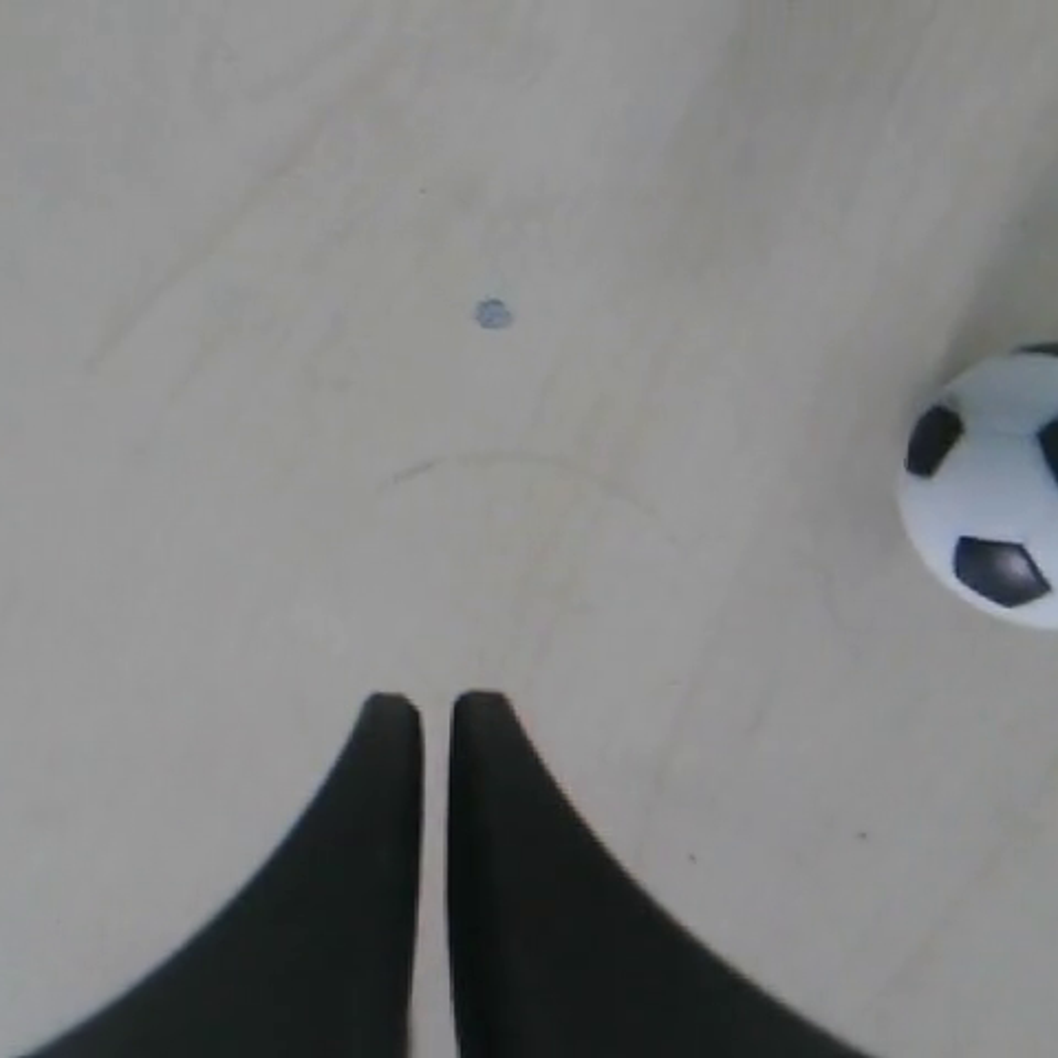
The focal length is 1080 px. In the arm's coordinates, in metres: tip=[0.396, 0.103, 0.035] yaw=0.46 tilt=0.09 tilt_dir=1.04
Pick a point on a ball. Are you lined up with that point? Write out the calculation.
Ball: at (1030, 461)
Spot straight below the gripper: (417, 619)
Offset right in the picture ≈ 0.068 m
Offset up in the picture ≈ 0.033 m
Picture right, in the arm's axes = (cos(yaw), sin(yaw)) = (cos(0.46), sin(0.46)) = (0.896, 0.444)
Picture up, in the arm's axes = (-sin(yaw), cos(yaw)) = (-0.444, 0.896)
Move = offset right × picture right + offset up × picture up = 0.068 × (0.896, 0.444) + 0.033 × (-0.444, 0.896) = (0.046, 0.060) m
Target = tip + move = (0.396, 0.103) + (0.046, 0.060) = (0.442, 0.163) m
Length of the move = √(0.046² + 0.060²) = 0.076 m
Lined up (within 0.02 m)? 0.076 ≥ 0.02, so no
